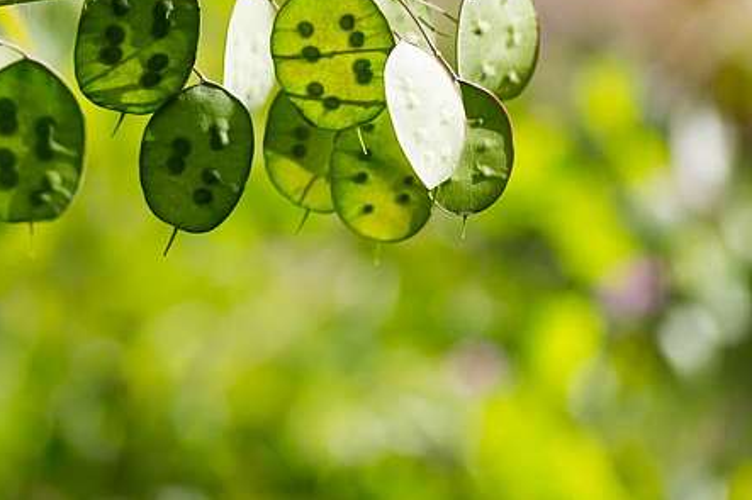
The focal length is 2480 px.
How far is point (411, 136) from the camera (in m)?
0.560
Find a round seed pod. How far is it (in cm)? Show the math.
Pixel: (24, 143)
Edges: (21, 60), (28, 221)
Size in pixels = √((28 − 21)² + (221 − 60)²) = 161 px
Real size ≈ 3.9 cm
Depth = focal length × real size ÷ size in pixels = 2480 × 3.9 ÷ 161 = 60.1 cm
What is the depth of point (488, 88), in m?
0.613
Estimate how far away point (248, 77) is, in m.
0.610
